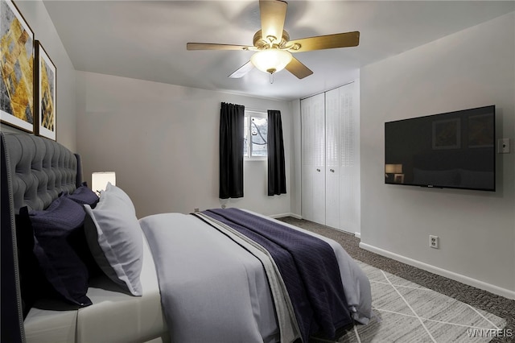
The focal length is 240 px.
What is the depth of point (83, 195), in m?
1.854
